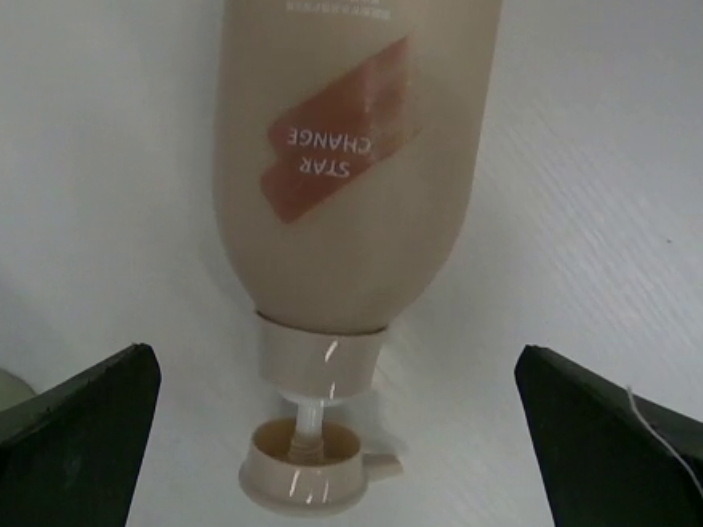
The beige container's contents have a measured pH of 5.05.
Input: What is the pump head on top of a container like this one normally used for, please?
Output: Dispensing the liquid inside
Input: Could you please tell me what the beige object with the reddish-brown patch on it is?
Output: It is a pump bottle with a label reading "STAR CHANGE".
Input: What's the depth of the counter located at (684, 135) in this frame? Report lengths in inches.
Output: Approximately 8.7 inches
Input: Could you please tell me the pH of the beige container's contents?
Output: pH 5.05
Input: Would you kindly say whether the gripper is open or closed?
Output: The gripper is open.
